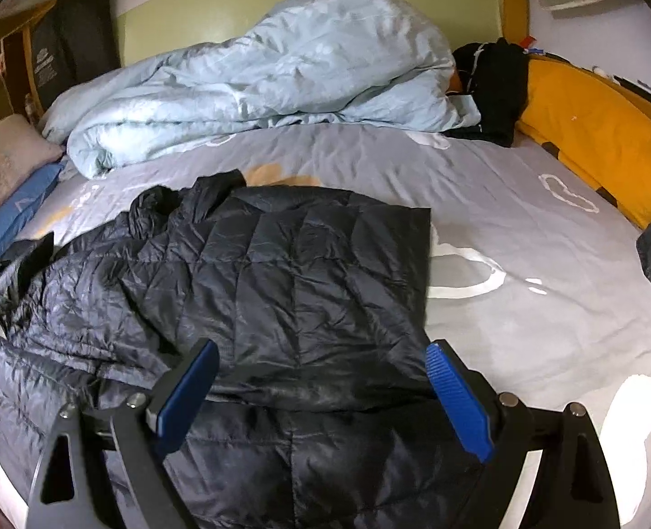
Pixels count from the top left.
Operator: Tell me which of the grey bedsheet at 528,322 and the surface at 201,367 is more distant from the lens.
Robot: The grey bedsheet at 528,322
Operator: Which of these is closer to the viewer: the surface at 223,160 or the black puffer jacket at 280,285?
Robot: The black puffer jacket at 280,285
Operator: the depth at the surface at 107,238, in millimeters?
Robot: ~309 mm
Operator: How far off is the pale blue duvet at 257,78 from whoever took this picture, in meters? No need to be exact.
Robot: ~0.50 m
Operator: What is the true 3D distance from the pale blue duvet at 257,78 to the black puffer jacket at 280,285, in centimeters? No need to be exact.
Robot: ~53 cm
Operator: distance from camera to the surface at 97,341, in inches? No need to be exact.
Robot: ~7 in
